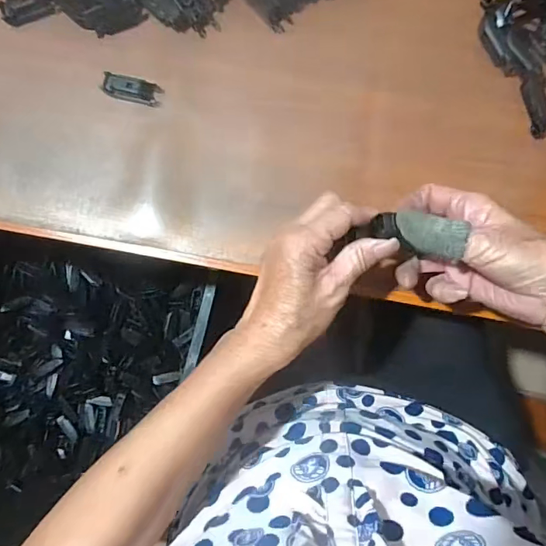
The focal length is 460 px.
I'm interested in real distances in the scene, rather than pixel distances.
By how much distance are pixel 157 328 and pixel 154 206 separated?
0.43 m

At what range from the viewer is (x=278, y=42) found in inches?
16.41

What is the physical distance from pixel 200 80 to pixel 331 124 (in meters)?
0.12

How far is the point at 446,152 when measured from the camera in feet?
1.30

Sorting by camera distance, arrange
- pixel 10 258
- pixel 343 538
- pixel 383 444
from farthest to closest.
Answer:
pixel 10 258 → pixel 383 444 → pixel 343 538

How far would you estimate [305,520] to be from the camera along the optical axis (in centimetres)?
29.9

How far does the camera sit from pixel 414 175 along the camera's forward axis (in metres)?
0.39

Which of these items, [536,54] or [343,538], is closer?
[343,538]

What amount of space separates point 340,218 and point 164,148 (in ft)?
0.64

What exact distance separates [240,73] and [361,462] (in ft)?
1.13

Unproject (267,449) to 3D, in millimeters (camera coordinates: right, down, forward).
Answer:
(-4, 152, 397)

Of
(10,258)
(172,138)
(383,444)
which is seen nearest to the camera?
(383,444)

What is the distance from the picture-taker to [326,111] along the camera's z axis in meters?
0.41

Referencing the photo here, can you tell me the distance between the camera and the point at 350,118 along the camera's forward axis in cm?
40.4

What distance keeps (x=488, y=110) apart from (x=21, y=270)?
775 millimetres

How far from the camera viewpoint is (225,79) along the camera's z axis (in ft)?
1.36

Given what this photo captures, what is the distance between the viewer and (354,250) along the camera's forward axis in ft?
1.02

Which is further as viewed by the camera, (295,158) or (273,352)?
(295,158)

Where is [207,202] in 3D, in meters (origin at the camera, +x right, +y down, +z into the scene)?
(-0.056, -0.061, 0.397)

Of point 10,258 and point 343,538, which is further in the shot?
point 10,258

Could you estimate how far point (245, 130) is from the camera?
1.328 ft

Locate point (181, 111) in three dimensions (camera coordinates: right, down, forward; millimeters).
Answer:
(-81, -145, 413)
